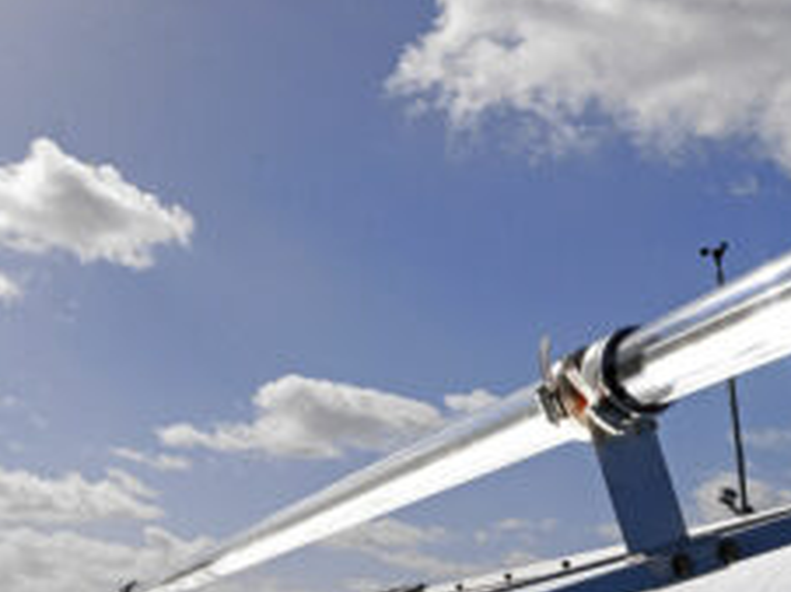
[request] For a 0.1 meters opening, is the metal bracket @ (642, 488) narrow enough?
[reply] Yes
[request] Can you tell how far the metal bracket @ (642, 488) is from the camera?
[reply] Approx. 1.46 meters
